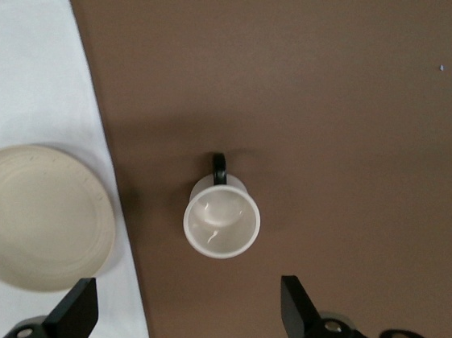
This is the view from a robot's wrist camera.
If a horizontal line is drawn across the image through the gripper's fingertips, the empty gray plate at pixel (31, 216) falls above it.
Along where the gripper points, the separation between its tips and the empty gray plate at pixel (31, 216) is 0.297 m.
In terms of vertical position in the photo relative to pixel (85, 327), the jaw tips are further up.
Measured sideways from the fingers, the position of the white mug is 0.033 m right.
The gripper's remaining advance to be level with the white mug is 0.298 m.
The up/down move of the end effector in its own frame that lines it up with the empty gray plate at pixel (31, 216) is 0.045 m down.
